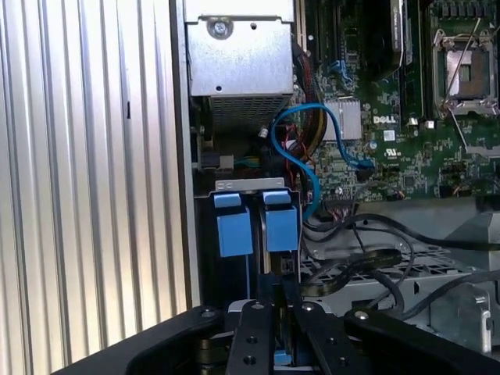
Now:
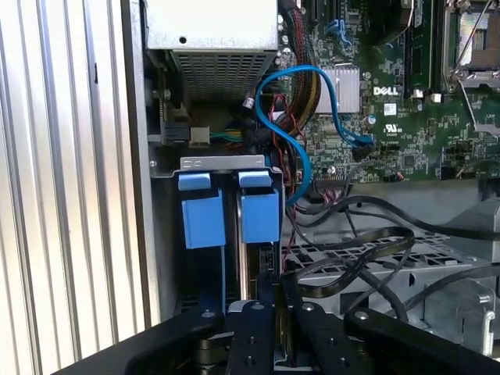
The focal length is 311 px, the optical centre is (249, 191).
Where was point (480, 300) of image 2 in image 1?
[477, 301]
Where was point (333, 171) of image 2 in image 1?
[340, 192]
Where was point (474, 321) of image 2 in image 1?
[474, 322]
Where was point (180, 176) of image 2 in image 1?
[215, 196]
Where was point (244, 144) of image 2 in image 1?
[262, 169]
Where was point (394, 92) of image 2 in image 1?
[392, 120]
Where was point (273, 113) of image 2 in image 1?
[286, 142]
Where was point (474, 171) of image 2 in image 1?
[470, 189]
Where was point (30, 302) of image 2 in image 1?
[66, 317]
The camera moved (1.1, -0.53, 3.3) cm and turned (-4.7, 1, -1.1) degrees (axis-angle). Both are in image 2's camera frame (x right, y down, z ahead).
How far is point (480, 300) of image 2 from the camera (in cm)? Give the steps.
Match in image 1: (477, 301)
Lens distortion: small
Corrected for the turn = (477, 301) rotated by (4.7, -1, 1.1) degrees = (461, 276)
Disparity in y = 276 - 300 = -24 px
Pixels from centre = 276 - 191 = 85 px
Depth = (focal length · move down - pixels from centre · move ahead) / disparity = (311 · (-0.53) - 85 · 3.3) / (-24) = (-164.83 - 280.5) / (-24) = -445.33 / (-24) = 18.6 cm
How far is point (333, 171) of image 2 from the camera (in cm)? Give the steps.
Match in image 1: (340, 192)
Lens distortion: small
Corrected for the turn = (340, 192) rotated by (4.7, -1, 1.1) degrees = (335, 168)
Disparity in y = 168 - 171 = -3 px, too small to triangulate
Depth ≈ 30.8 cm
